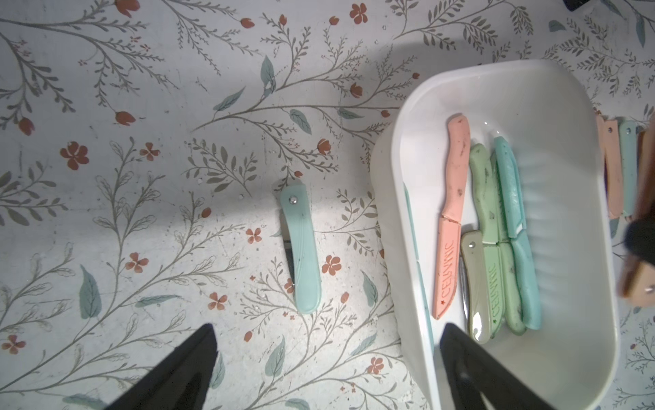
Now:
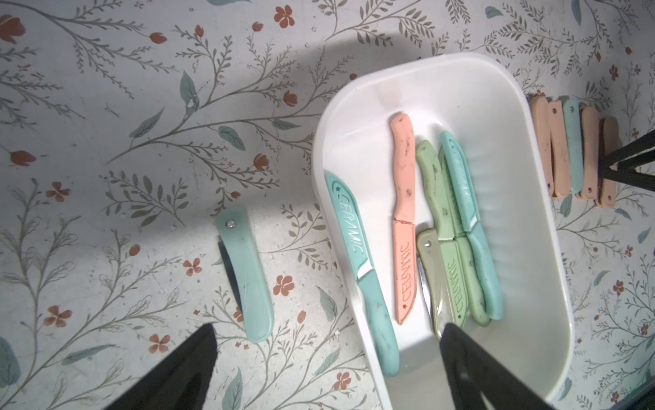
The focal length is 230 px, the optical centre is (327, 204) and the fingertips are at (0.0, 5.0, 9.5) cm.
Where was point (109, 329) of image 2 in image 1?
[177, 281]
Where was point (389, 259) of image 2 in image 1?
[433, 254]
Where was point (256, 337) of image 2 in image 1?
[304, 309]
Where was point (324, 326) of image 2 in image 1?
[364, 310]
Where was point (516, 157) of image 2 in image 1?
[575, 169]
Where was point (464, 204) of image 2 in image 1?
[511, 210]
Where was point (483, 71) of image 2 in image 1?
[552, 81]
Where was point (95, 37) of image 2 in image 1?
[195, 18]
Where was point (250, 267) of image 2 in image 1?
[306, 242]
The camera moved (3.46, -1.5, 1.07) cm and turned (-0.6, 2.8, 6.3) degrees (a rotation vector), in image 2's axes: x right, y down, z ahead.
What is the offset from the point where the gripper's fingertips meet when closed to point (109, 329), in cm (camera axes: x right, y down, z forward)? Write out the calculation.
Match in image 1: (177, 281)
Lens distortion: small
With the camera's turn undone = (177, 281) rotated by (0.6, -2.8, -6.3) degrees = (171, 298)
Disparity in x = 171 − 109 = 62 px
Pixels from centre = 171 − 327 = -156 px
Depth = (focal length × move right − pixels from centre × move ahead) / disparity = (230 × 3.46 − (-156) × 1.07) / 62 = (795.8 − (-166.92)) / 62 = 962.72 / 62 = 15.5 cm
Right of the camera ≈ -14.8 cm
Down from the camera ≈ 7.9 cm
Offset = (right, down, depth) − fingertips = (-14.8, 7.9, 15.5) − (0.0, 5.0, 9.5) = (-14.8, 2.9, 6.0) cm
Would the fingertips close on that exact spot? no
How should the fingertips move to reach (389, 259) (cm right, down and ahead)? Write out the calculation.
Match in image 1: (433, 254)
Lens distortion: small
With the camera's turn undone = (433, 254) rotated by (0.6, -2.8, -6.3) degrees = (424, 239)
Disparity in x = 424 − 389 = 35 px
Pixels from centre = 424 − 327 = 97 px
Depth = (focal length × move right − pixels from centre × move ahead) / disparity = (230 × 3.46 − 97 × 1.07) / 35 = (795.8 − 103.79) / 35 = 692.01 / 35 = 19.8 cm
Right of the camera ≈ 5.4 cm
Down from the camera ≈ 4.4 cm
Offset = (right, down, depth) − fingertips = (5.4, 4.4, 19.8) − (0.0, 5.0, 9.5) = (5.4, -0.6, 10.3) cm
Would the fingertips close on that exact spot? no
